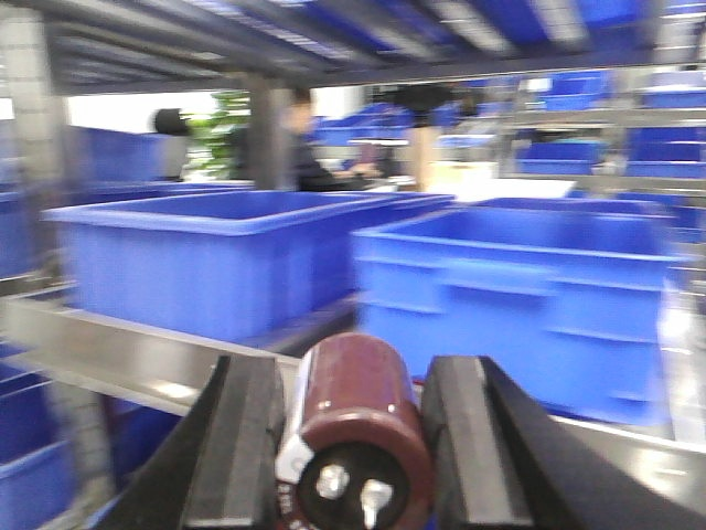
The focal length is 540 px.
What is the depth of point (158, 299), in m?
0.709
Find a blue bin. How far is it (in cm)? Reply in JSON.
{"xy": [449, 281], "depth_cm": 53.7}
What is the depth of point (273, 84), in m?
1.206
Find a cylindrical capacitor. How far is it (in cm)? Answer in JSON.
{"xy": [354, 460], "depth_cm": 9.7}
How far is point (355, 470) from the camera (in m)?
0.097
